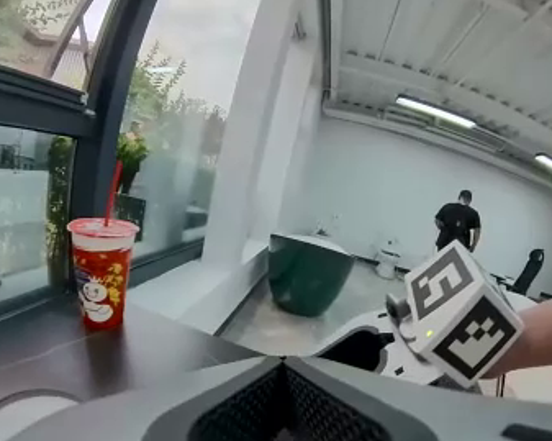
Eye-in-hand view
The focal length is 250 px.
1. What is the distance between the camera and the spot at (384,35)?
7.5 feet
2. Which one is farther, camera-wise: the spot at (143,254) or the spot at (336,127)?
The spot at (336,127)
3. What's the distance to the spot at (369,71) from the camera position?
9.4 feet
